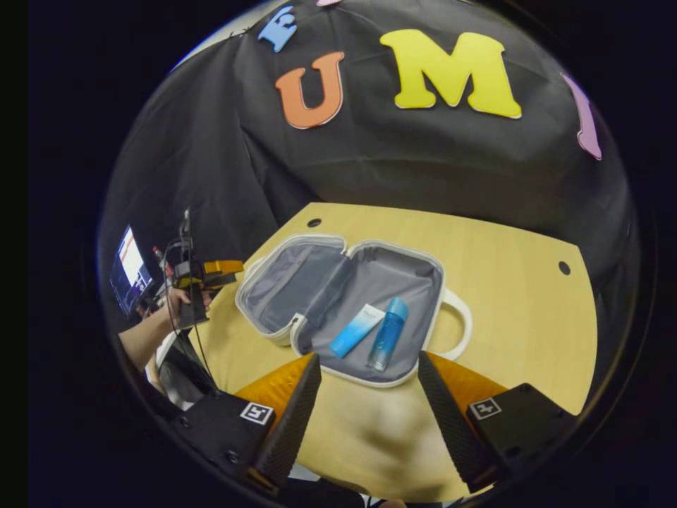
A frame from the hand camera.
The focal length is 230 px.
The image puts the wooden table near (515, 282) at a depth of 41.4 centimeters.
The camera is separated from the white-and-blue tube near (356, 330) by 41.2 centimeters.
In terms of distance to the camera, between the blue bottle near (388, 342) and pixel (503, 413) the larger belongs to the blue bottle near (388, 342).
